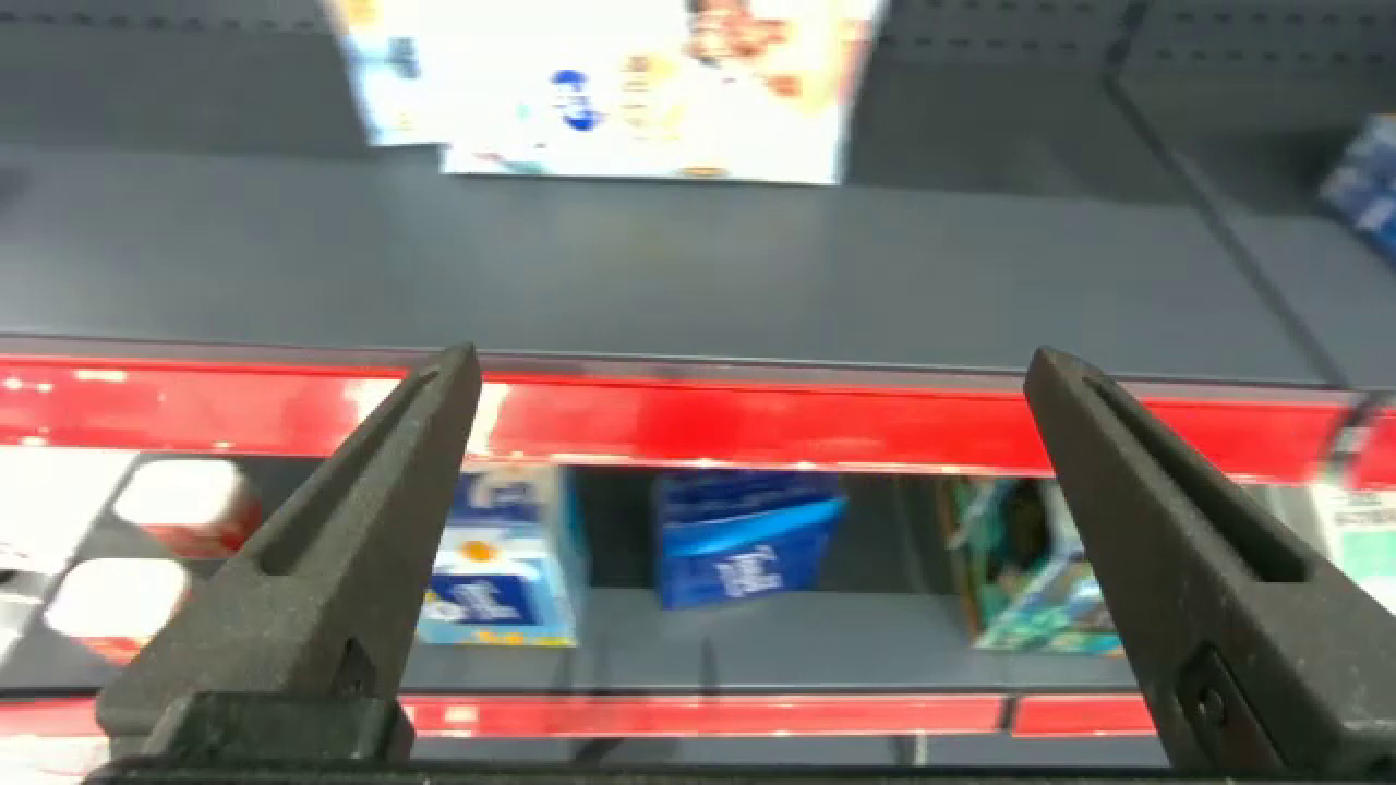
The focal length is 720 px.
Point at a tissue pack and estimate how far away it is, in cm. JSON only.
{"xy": [611, 88], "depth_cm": 33.7}
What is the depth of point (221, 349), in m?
0.293
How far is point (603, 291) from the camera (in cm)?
32.6
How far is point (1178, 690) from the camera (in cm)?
8.4
